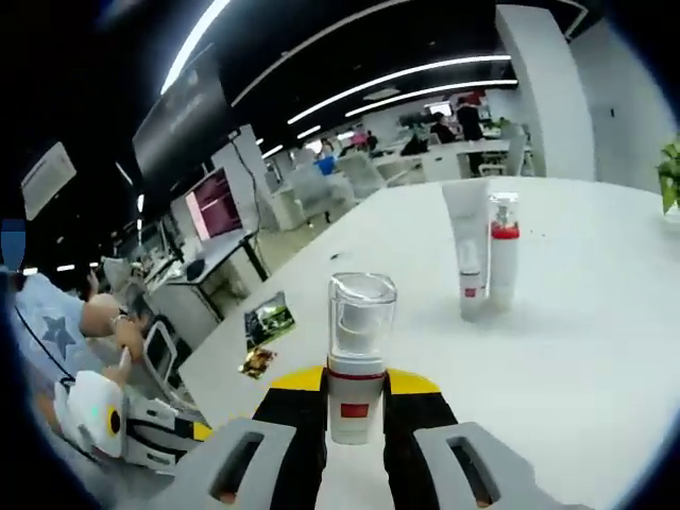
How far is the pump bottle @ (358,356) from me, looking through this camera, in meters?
0.089 meters.

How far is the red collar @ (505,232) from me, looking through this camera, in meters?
0.221 meters.

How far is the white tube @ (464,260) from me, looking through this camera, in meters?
0.254 meters.

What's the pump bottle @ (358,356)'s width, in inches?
1.0 inches.

